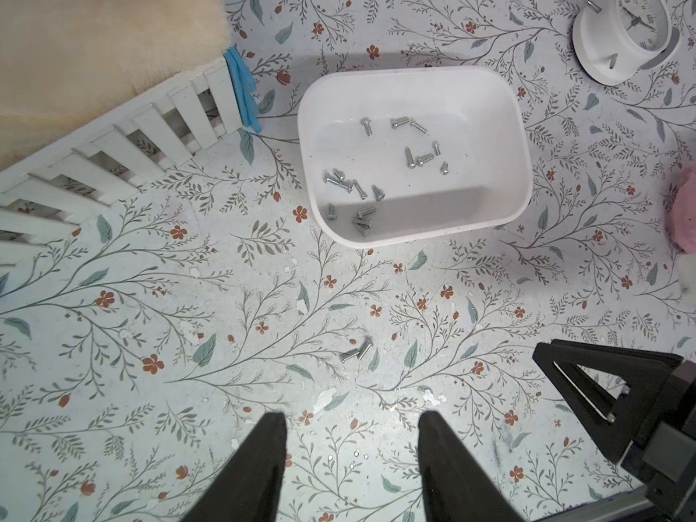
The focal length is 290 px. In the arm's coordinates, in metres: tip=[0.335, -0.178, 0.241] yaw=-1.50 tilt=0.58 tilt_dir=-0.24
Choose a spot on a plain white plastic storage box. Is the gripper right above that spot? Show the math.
Plain white plastic storage box: pixel (460, 101)
Spot straight below the gripper: (315, 328)
Error right in the picture ≈ 0.166 m
Error up in the picture ≈ 0.246 m
Picture right, in the arm's axes = (cos(yaw), sin(yaw)) = (cos(-1.50), sin(-1.50)) = (0.071, -0.997)
Picture up, in the arm's axes = (-sin(yaw), cos(yaw)) = (0.997, 0.071)
Move = error right · picture right + error up · picture up = 0.166 · (0.071, -0.997) + 0.246 · (0.997, 0.071) = (0.257, -0.148) m
Target = tip + move = (0.335, -0.178) + (0.257, -0.148) = (0.592, -0.326) m
Distance to move = √(0.257² + (-0.148)²) = 0.297 m
Lined up (within 0.02 m)? 0.297 ≥ 0.02, so no
